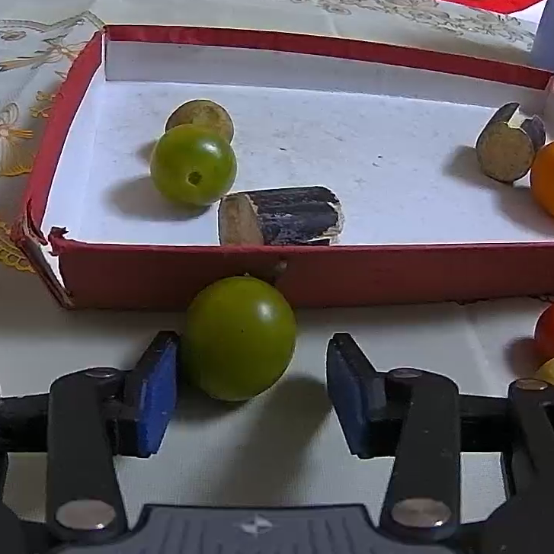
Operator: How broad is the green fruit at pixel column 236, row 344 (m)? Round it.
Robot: 0.03
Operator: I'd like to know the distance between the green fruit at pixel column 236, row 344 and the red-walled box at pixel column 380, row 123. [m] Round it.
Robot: 0.22
